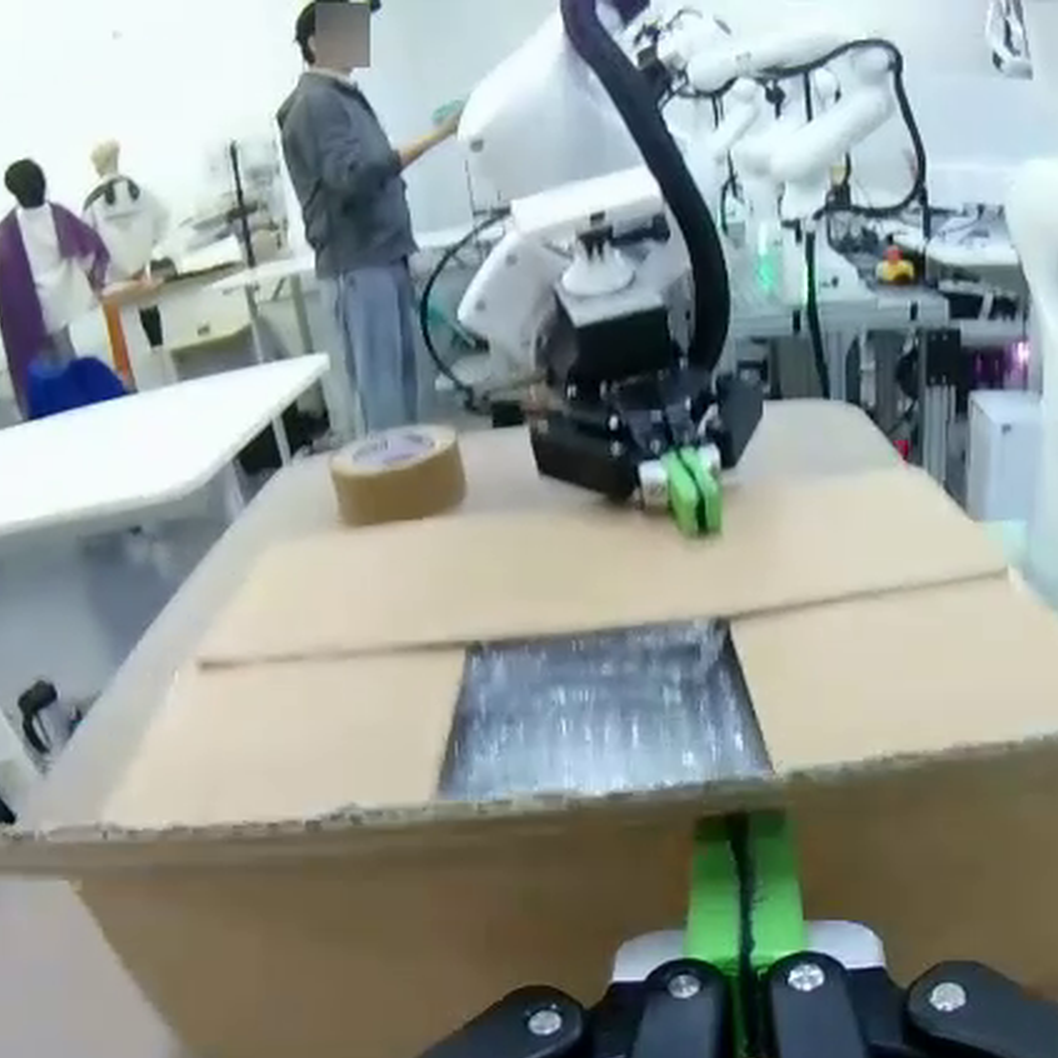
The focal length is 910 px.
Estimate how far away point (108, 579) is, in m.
2.93
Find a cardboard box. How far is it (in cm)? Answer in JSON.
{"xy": [316, 911], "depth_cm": 24.3}
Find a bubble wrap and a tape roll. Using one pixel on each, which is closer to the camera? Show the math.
Bubble wrap: at (631, 711), depth ≈ 30.2 cm
Tape roll: at (398, 473), depth ≈ 70.2 cm
Depths: 30.2 < 70.2
Closer: bubble wrap
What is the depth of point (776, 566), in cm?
38.0
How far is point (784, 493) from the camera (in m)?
0.45
